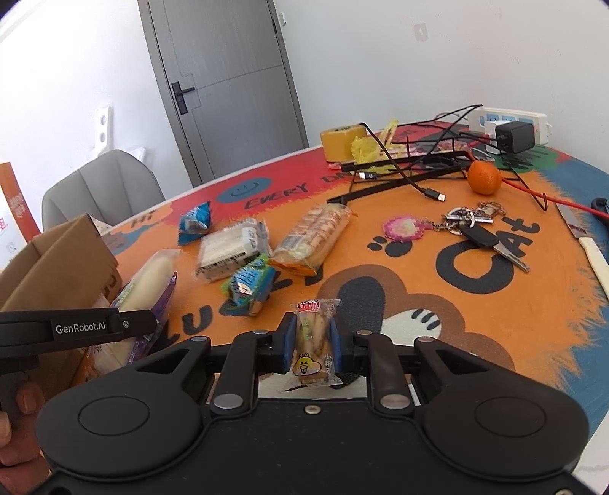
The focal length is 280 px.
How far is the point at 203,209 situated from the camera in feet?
1.121

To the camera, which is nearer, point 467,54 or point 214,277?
point 214,277

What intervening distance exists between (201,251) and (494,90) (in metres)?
0.675

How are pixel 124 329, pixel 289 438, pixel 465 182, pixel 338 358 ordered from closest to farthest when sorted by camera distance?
pixel 289 438
pixel 338 358
pixel 124 329
pixel 465 182

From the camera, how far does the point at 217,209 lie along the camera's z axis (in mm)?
411

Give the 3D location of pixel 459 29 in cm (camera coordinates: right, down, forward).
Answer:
(35.4, -53.5, 46.0)

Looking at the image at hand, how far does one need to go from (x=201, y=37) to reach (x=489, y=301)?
205.7cm

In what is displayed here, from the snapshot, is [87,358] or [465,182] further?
[465,182]

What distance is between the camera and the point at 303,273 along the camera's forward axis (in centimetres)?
23.5

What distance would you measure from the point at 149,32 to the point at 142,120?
2.089 feet

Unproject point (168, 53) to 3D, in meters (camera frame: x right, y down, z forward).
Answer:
(-0.939, -1.288, 1.341)

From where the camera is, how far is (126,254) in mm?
367

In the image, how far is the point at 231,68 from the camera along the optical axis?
1.555 metres

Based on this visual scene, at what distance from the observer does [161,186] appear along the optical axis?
1757 millimetres

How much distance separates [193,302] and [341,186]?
24.2 cm

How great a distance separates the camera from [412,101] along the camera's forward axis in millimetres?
782

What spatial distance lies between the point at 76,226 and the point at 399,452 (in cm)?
32.5

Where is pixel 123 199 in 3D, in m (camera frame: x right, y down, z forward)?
(-0.685, -0.187, 0.854)

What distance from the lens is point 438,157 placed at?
1.235 ft

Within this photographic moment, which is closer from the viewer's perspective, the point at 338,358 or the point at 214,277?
the point at 338,358

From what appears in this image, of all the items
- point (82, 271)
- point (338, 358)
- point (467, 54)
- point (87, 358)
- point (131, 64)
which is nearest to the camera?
point (338, 358)

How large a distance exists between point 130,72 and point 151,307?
196.2cm

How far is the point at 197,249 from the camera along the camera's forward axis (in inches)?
12.60
